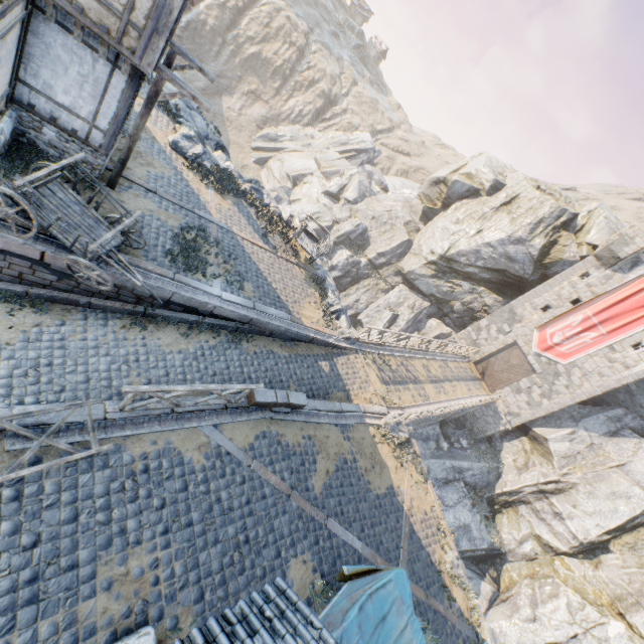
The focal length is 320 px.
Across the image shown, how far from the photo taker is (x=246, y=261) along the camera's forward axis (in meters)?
13.5

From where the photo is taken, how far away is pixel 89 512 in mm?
5805

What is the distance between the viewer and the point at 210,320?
1159 centimetres

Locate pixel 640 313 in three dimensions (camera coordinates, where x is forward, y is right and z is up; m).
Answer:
(22.42, 22.18, 0.60)

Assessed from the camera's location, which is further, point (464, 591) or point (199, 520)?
point (464, 591)

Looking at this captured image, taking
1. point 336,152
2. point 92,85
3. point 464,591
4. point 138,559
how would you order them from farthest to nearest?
point 336,152
point 464,591
point 92,85
point 138,559

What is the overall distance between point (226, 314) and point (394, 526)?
933 cm

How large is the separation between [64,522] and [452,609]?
39.1 feet

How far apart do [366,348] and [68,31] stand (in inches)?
575

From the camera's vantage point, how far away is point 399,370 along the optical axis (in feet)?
58.4

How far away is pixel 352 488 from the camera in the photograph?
10.6 meters

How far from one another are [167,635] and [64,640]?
1.55 m

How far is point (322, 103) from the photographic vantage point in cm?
5131

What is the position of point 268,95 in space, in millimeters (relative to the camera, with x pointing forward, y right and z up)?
(45812, -7659, 32283)

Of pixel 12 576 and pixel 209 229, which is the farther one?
pixel 209 229

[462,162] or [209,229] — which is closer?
[209,229]

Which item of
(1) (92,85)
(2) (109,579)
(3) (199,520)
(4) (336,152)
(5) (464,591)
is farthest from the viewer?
(4) (336,152)

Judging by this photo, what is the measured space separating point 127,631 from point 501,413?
93.8 ft

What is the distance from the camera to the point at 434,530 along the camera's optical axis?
40.6ft

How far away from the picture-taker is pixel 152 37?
24.4 ft

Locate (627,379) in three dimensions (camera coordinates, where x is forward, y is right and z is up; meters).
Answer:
(22.48, 21.33, -4.04)

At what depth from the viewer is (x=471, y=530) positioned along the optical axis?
22219 millimetres

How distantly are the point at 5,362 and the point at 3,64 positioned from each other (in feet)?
21.5
